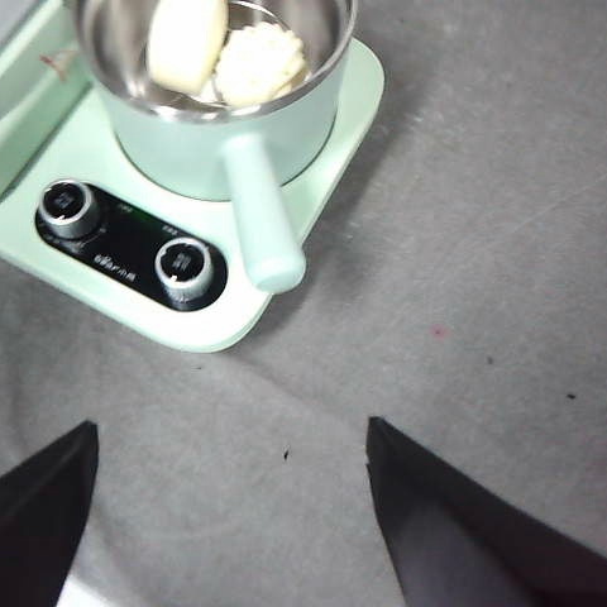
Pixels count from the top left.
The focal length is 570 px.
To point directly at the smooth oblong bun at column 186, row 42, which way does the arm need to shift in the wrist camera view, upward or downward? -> up
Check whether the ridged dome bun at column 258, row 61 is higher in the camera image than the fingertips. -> yes
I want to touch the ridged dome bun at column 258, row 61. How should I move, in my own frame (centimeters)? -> 1.5 cm right, 8.2 cm up, 24.9 cm forward
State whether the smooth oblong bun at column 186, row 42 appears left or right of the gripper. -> left
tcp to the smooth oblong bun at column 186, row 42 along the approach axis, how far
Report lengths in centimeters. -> 25.0 cm
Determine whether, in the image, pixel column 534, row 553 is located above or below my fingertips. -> below
